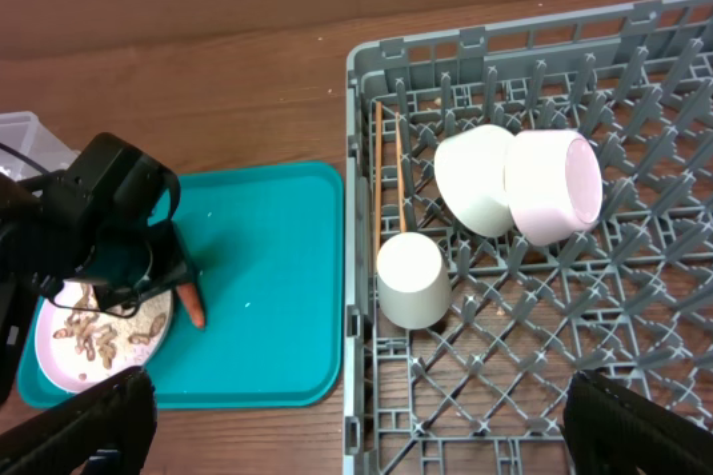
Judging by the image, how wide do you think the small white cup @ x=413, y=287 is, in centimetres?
Close to 6.3 centimetres.
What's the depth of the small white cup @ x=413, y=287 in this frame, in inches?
It's about 14.4 inches away.
